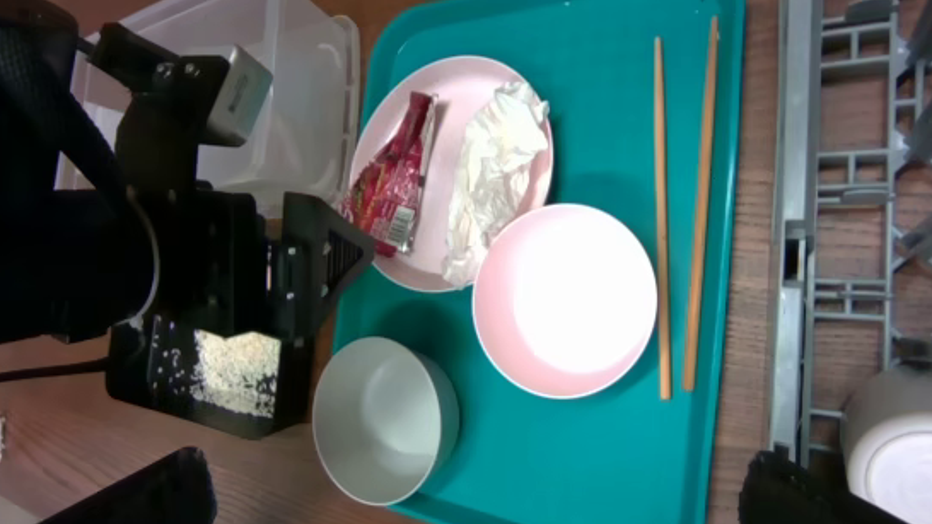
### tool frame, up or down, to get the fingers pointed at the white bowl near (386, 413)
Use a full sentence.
To aim directly at the white bowl near (386, 413), the end effector must shift, in its own frame, down.

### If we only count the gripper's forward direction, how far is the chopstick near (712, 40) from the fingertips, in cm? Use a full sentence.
The approach depth from the fingertips to the chopstick near (712, 40) is about 31.4cm.

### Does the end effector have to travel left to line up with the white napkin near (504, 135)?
no

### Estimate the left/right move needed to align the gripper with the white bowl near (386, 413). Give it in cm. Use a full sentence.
The TCP must translate sideways to align with the white bowl near (386, 413), by 7.4cm left.

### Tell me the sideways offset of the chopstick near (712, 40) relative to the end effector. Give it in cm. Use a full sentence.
The TCP must translate sideways to align with the chopstick near (712, 40), by 15.0cm right.

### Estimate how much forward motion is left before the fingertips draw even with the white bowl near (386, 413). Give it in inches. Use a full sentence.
In the gripper's forward direction, the gap from the tips to the white bowl near (386, 413) measures 11.5in.

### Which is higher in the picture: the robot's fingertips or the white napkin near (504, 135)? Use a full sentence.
The white napkin near (504, 135) is higher in the picture.

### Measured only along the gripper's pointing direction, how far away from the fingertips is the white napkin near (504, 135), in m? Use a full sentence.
Along the gripper's pointing direction, the white napkin near (504, 135) lies ahead of the fingertips by 0.323m.

